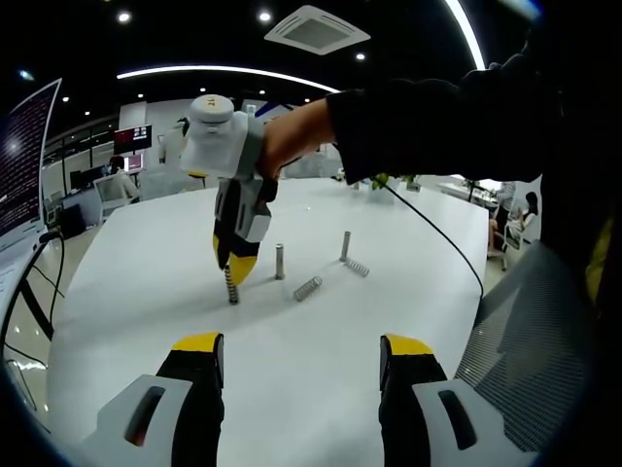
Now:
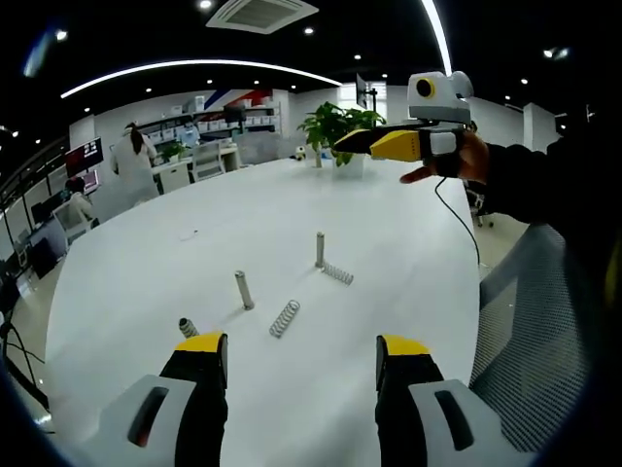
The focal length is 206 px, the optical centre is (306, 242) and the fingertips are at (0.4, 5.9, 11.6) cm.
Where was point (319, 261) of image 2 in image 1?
[343, 256]
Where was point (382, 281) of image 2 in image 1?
[393, 279]
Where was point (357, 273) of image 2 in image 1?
[373, 269]
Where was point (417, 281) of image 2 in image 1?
[423, 286]
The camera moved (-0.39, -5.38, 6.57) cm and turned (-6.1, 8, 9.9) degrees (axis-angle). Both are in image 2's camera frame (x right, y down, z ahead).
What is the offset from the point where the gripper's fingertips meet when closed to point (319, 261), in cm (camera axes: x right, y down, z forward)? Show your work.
Same point in image 1: (343, 256)
Lens distortion: small
Without the rotation = (343, 256) rotated by (6.1, -8, -9.9) degrees = (314, 230)
Disparity in y = 230 - 261 = -31 px
Pixels from centre = 230 - 242 = -12 px
Depth = (focal length · move down - pixels from centre · move ahead) / disparity = (206 · (-5.38) - (-12) · 6.57) / (-31) = (-1108.28 - (-78.84)) / (-31) = -1029.44 / (-31) = 33.2 cm
Right of the camera = (x - centre x) · depth / focal length = (319 - 306) · 33.2 / 206 = 2.1 cm
Down from the camera = (y - centre y) · depth / focal length = (261 - 242) · 33.2 / 206 = 3.1 cm
Offset = (right, down, depth) - fingertips = (2.1, 3.1, 33.2) - (0.4, 5.9, 11.6) = (1.7, -2.8, 21.6) cm
Would closing now pinch that exact spot? no
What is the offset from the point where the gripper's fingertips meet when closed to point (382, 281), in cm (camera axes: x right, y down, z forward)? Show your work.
Same point in image 1: (393, 279)
Lens distortion: small
Without the rotation = (393, 279) rotated by (6.1, -8, -9.9) degrees = (363, 243)
Disparity in y = 243 - 281 = -38 px
Pixels from centre = 243 - 242 = 1 px
Depth = (focal length · move down - pixels from centre · move ahead) / disparity = (206 · (-5.38) - 1 · 6.57) / (-38) = (-1108.28 - 6.57) / (-38) = -1114.85 / (-38) = 29.3 cm
Right of the camera ≈ 11.4 cm
Down from the camera ≈ 6.0 cm
Offset = (right, down, depth) - fingertips = (11.4, 6.0, 29.3) - (0.4, 5.9, 11.6) = (11.0, 0.1, 17.7) cm
Would closing now pinch that exact spot? no
